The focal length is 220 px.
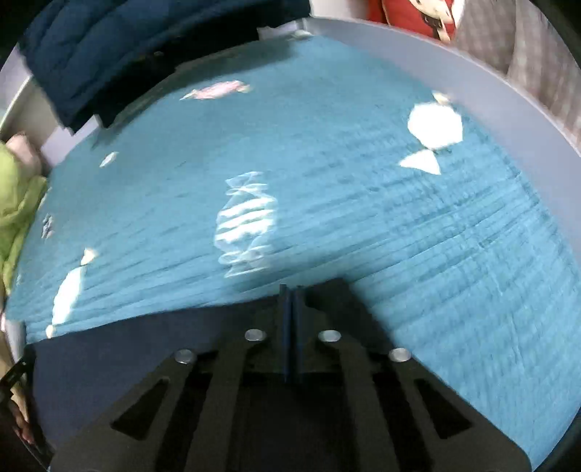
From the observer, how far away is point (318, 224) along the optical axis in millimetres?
173

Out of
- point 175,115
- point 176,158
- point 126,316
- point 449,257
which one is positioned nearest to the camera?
point 449,257

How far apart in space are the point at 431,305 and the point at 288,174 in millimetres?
166

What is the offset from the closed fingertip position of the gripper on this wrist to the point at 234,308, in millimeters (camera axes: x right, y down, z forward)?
(-41, 15, 21)

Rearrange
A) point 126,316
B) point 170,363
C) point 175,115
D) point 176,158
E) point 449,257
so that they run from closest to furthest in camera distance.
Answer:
1. point 170,363
2. point 449,257
3. point 126,316
4. point 176,158
5. point 175,115

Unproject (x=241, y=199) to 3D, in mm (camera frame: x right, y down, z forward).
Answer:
(-46, -35, 205)

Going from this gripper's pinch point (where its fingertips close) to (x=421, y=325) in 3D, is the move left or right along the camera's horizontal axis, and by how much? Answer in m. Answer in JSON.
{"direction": "right", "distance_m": 0.082}

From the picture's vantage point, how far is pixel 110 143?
1.480 feet

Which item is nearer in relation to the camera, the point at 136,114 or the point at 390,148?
the point at 390,148

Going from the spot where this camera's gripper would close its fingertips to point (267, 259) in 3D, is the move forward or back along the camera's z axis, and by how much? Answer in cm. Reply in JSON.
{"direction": "forward", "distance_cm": 3.8}

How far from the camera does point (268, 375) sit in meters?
0.066

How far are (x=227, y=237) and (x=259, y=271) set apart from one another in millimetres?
45

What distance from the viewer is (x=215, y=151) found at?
0.260m

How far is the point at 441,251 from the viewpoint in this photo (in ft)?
0.444

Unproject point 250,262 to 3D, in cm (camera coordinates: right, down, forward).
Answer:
(-3.1, 2.0, 16.9)

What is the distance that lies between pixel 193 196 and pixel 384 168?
0.196 metres

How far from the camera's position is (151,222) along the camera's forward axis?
22.3 cm

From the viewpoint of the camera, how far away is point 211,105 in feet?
1.152

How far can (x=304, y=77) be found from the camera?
328 mm

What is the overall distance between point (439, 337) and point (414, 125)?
0.223 m

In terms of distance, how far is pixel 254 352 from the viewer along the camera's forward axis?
0.074m

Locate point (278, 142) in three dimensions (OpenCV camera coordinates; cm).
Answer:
(-1.4, -10.7, 23.7)

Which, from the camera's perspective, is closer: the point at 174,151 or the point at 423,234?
the point at 423,234

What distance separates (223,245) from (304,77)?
338 mm

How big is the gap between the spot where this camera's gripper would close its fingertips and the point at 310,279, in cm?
2.7

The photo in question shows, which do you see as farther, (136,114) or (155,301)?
(136,114)

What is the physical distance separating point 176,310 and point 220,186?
0.131 metres
